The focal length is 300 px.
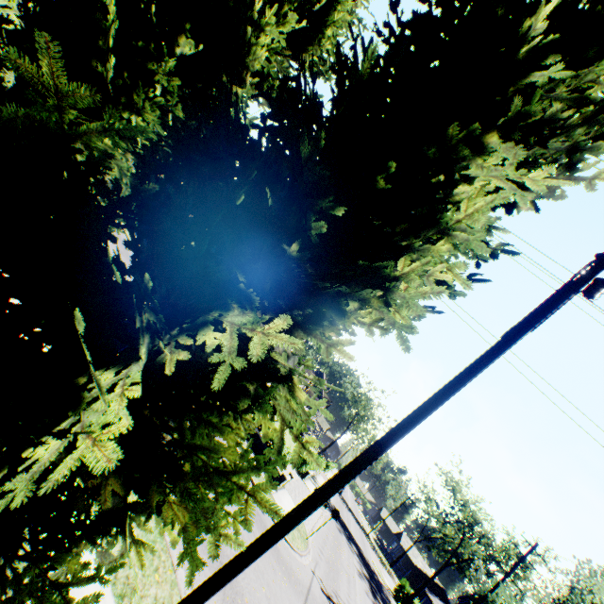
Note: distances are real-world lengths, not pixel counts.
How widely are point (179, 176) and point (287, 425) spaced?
10.0 feet

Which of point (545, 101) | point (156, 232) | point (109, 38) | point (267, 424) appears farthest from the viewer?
point (109, 38)

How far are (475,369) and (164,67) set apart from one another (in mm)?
7684

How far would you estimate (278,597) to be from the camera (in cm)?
998

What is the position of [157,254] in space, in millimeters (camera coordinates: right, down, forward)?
(-1592, -524, 3318)

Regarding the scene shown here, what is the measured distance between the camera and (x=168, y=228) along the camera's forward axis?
3471 mm

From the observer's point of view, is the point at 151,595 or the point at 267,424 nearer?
the point at 267,424

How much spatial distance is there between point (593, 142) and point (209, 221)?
628 cm

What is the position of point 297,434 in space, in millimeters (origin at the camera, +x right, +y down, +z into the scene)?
(-50, 1552, 3535)

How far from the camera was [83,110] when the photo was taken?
227 inches

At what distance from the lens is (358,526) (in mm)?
52812

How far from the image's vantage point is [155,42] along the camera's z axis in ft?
19.5

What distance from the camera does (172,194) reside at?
333cm

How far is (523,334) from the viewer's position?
5.14 meters

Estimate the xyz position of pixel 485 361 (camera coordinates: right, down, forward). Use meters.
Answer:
(3.03, 0.99, 4.98)

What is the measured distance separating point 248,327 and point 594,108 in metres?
5.86

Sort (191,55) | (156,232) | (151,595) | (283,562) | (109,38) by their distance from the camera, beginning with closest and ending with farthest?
1. (156,232)
2. (109,38)
3. (151,595)
4. (191,55)
5. (283,562)

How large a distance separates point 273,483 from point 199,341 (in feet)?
4.10

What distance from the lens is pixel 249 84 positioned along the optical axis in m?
6.84

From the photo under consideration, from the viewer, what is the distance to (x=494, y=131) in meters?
3.25

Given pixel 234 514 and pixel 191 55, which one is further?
pixel 191 55

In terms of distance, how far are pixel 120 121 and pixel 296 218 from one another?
16.7 ft

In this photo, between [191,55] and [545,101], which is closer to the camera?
[545,101]
